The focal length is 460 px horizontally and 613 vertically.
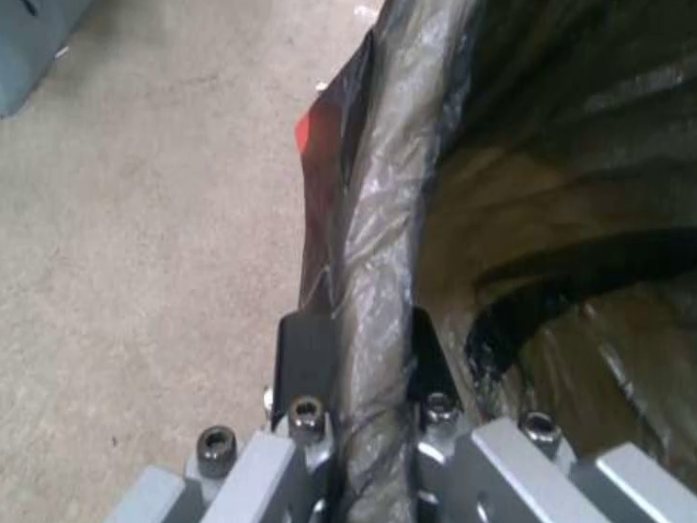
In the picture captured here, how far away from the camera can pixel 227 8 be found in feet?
2.319

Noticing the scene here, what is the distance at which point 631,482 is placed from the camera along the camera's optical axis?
0.269ft

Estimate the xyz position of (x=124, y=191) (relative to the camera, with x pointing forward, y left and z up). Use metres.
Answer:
(0.490, 0.247, 0.058)

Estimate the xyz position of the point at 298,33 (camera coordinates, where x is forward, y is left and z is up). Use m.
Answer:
(0.715, 0.078, 0.262)

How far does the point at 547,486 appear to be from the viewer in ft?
0.259

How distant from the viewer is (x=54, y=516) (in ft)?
1.042

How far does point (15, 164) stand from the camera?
474 mm

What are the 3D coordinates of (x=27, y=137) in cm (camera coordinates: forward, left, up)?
(49.6, 36.5, 10.6)

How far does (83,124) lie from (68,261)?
0.529 ft

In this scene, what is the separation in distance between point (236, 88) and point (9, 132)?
0.272 metres

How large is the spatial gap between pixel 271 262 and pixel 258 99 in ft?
0.677

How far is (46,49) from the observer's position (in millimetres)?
559

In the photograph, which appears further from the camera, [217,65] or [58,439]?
[217,65]

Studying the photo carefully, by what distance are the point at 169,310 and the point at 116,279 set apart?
0.193 ft

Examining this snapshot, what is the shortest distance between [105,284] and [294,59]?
38.0cm

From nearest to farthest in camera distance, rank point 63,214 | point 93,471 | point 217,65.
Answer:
point 93,471 → point 63,214 → point 217,65

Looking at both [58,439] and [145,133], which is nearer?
[58,439]

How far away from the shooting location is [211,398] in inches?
15.62

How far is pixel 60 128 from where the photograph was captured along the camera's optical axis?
1.682 ft

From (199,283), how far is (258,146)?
183mm

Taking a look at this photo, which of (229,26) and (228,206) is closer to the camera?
(228,206)

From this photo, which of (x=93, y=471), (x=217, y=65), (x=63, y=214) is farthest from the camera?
(x=217, y=65)

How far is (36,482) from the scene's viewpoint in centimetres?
32.6
